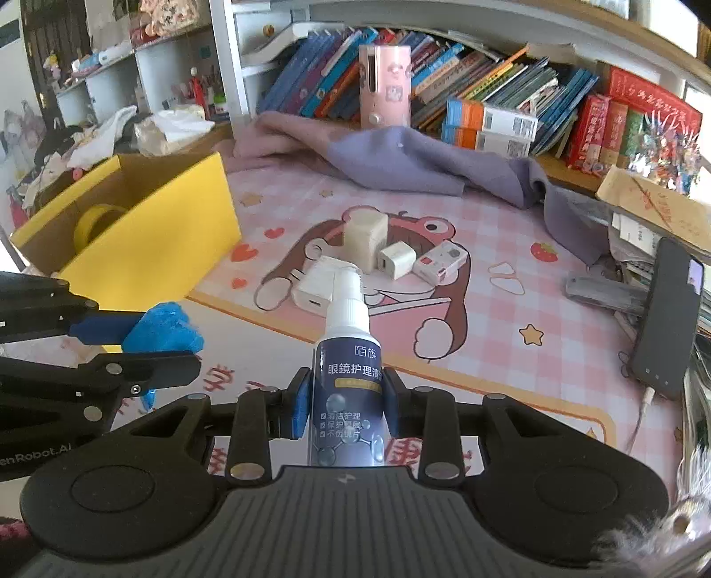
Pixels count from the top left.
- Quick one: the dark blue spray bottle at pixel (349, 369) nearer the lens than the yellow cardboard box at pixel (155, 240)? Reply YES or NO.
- YES.
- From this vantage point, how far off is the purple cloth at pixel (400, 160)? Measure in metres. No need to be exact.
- Approx. 0.43m.
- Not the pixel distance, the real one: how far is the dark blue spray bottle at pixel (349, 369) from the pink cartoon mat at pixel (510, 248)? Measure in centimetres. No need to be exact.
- Approx. 32cm.
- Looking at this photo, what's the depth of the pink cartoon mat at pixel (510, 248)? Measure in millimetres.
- Approx. 357mm.
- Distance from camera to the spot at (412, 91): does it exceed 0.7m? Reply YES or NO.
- NO.
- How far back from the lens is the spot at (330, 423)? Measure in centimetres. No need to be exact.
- Approx. 11cm.
